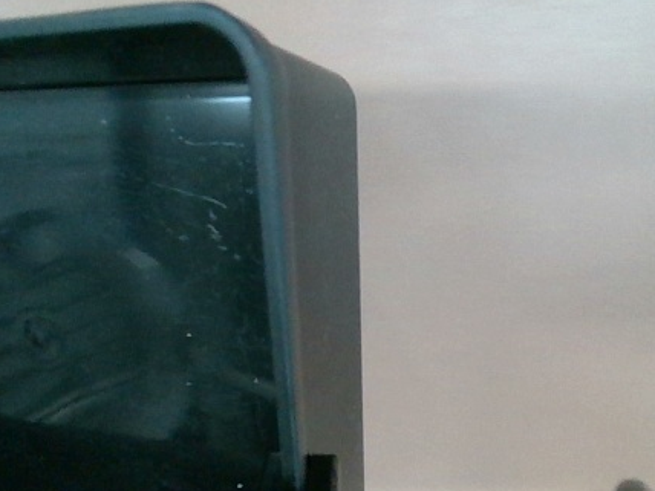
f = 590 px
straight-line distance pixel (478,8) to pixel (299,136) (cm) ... 23.2
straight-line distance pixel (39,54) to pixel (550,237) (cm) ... 29.1
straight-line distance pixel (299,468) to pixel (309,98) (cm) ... 8.7
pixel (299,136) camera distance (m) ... 0.127
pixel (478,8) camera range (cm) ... 31.7
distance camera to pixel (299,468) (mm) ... 140
